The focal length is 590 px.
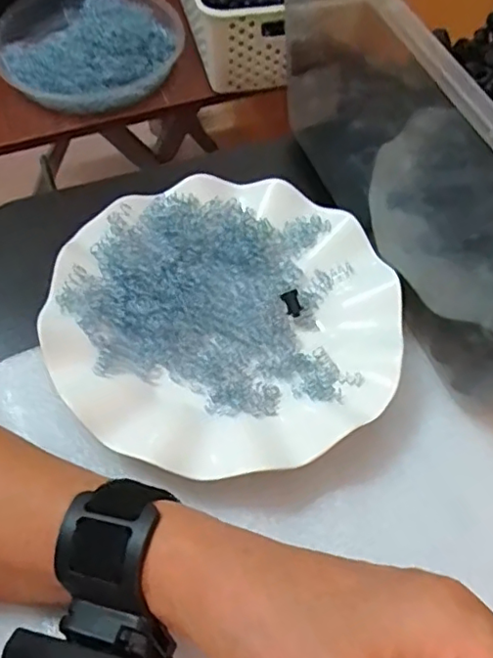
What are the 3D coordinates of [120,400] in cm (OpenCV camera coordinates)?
(-6.3, 3.6, 29.3)

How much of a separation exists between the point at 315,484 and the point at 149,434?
83 millimetres

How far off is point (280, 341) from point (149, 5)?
2.126 ft

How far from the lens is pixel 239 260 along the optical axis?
344 millimetres

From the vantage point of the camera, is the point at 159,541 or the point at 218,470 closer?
the point at 159,541

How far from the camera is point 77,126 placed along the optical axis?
752 millimetres

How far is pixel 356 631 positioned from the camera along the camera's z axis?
0.16m

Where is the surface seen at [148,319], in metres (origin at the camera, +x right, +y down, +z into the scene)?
(-0.053, -0.005, 0.318)

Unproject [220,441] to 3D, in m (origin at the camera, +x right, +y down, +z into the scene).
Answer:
(-0.013, 0.055, 0.283)

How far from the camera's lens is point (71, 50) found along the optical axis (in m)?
0.75

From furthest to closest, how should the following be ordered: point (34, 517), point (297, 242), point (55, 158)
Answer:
1. point (55, 158)
2. point (297, 242)
3. point (34, 517)

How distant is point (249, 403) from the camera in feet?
0.98

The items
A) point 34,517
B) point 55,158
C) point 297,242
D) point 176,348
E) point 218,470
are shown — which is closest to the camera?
point 34,517

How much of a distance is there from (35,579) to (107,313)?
0.462 ft

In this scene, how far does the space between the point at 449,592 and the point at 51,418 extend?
21.2cm

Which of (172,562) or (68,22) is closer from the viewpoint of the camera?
(172,562)

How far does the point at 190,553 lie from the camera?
201 millimetres

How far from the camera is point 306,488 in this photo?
0.911 ft

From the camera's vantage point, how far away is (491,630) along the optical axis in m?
0.16

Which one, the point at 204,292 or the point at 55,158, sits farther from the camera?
the point at 55,158

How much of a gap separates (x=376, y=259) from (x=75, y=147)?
0.57m

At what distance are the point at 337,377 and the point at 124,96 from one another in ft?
1.94

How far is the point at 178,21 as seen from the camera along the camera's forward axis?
2.625 ft
